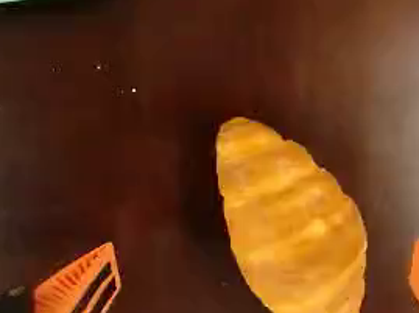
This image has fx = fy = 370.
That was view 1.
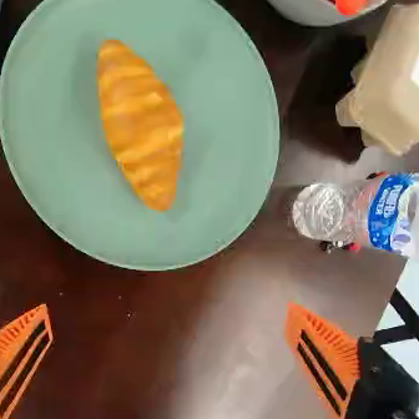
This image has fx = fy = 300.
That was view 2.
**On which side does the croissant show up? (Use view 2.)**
Left.

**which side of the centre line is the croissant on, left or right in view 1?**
Right.

